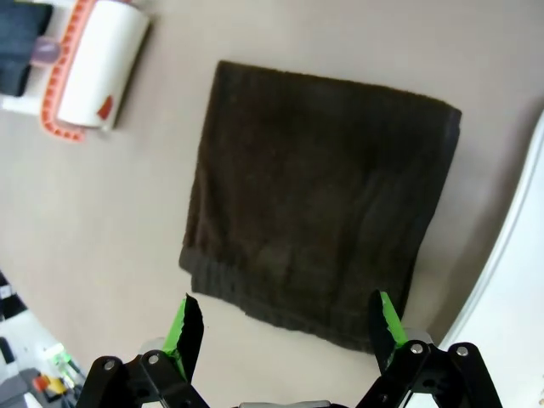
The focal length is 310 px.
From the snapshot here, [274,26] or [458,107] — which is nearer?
[458,107]

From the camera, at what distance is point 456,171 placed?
0.166 m

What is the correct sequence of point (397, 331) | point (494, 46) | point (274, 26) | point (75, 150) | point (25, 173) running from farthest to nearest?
1. point (25, 173)
2. point (75, 150)
3. point (274, 26)
4. point (494, 46)
5. point (397, 331)

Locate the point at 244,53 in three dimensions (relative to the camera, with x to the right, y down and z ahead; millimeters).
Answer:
(-20, -114, 206)

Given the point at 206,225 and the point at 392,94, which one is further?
the point at 206,225

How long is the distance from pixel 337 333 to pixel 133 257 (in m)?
0.188

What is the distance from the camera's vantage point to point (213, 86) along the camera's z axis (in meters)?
0.209

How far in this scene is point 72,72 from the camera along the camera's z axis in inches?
7.94

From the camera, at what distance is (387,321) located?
106 mm

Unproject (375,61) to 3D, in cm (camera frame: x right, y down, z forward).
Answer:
(6.6, -9.5, 17.6)

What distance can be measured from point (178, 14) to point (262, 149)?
15.0 cm

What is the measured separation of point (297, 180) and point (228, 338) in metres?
0.140

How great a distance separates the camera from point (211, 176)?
0.215 metres

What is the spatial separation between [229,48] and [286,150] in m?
0.093

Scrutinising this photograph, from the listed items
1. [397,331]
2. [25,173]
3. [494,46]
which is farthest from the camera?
[25,173]

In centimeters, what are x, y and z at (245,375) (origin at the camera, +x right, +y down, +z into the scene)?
(-2.3, 13.9, 23.5)

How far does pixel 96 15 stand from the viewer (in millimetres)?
187

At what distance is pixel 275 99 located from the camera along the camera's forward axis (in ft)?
0.637

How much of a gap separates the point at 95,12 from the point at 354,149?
0.753ft

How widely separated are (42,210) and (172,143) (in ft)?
0.788

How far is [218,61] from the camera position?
0.672ft

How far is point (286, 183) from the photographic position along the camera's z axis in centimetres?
19.6

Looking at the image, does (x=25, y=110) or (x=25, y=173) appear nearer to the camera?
(x=25, y=110)
